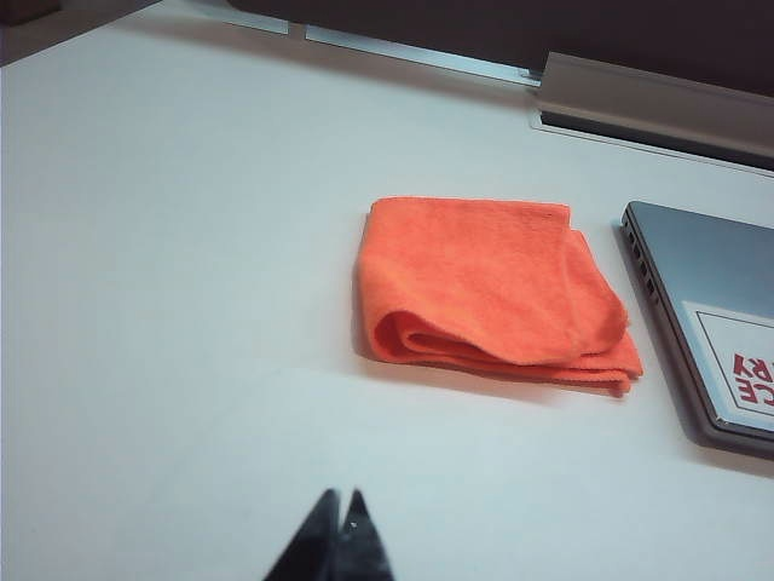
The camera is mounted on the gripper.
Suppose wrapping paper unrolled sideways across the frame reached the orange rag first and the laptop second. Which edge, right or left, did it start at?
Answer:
Left.
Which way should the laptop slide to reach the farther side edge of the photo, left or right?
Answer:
Left.
